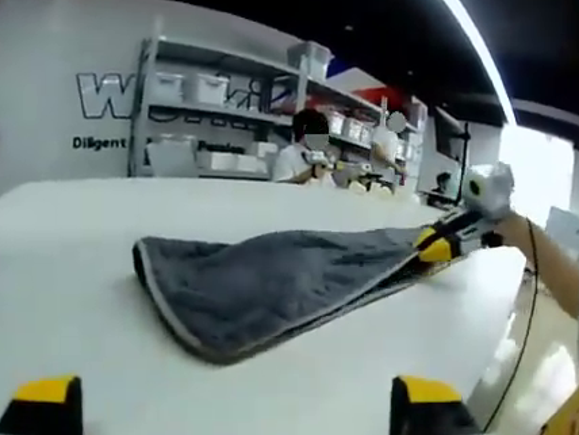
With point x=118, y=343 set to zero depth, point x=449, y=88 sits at 423 cm.
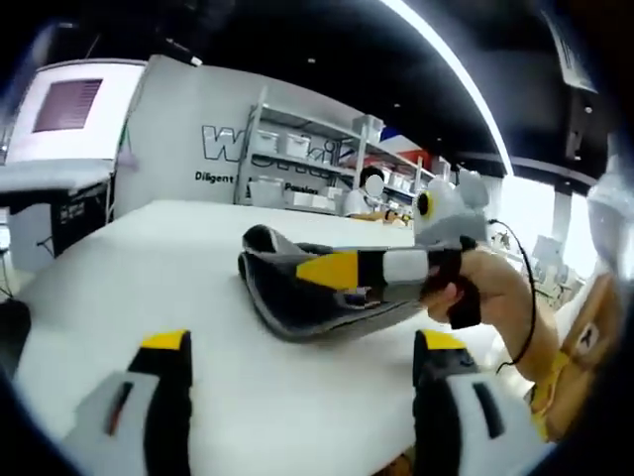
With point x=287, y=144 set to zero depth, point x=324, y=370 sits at -200 cm.
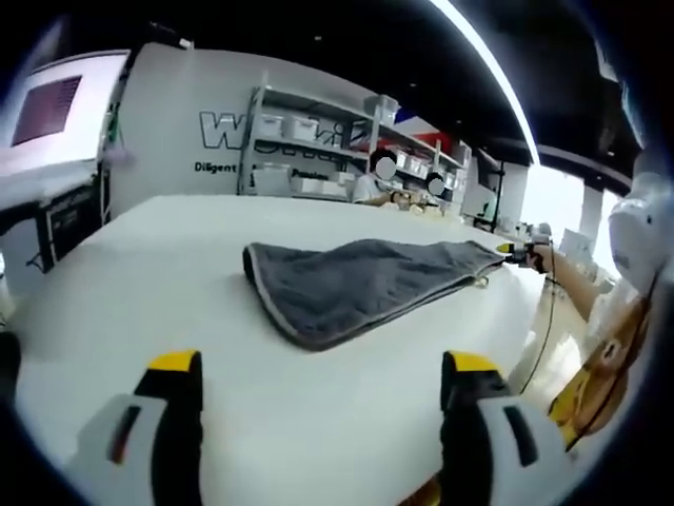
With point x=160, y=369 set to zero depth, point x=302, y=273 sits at 18 cm.
